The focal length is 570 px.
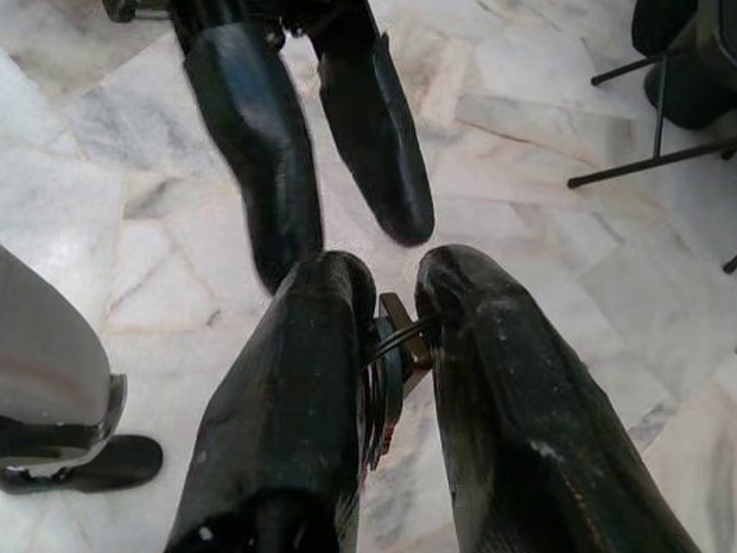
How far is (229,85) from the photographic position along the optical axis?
6.14 inches

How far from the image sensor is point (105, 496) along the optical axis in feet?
2.487

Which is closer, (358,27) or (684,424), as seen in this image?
(358,27)

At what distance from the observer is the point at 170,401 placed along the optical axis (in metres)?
0.837

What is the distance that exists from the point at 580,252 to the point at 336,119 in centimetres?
109.4

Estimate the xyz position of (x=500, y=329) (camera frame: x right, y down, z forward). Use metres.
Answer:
(0.016, 0.006, 0.068)

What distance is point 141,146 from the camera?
1003mm

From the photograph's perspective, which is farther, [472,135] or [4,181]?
[472,135]

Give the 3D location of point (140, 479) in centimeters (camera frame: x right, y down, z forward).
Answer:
(-30.9, 27.6, 76.9)

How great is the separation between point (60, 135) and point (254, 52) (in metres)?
0.972

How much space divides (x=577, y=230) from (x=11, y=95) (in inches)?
44.52

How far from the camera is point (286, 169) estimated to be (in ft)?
0.515

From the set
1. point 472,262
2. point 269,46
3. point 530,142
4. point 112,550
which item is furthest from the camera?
point 530,142

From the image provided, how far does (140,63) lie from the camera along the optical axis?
107.6 centimetres

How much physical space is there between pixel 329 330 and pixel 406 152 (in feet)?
0.417

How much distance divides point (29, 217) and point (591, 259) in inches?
41.79

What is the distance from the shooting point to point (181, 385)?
2.794 ft

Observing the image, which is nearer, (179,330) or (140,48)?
(179,330)

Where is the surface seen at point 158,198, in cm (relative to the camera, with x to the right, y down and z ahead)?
(-36.6, -13.6, 97.3)

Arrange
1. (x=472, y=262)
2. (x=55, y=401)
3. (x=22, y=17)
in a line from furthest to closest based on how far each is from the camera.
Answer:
(x=22, y=17) → (x=55, y=401) → (x=472, y=262)

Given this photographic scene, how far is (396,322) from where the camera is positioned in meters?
0.093

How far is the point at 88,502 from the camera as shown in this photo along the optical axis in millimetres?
749

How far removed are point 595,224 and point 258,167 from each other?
3.968 ft
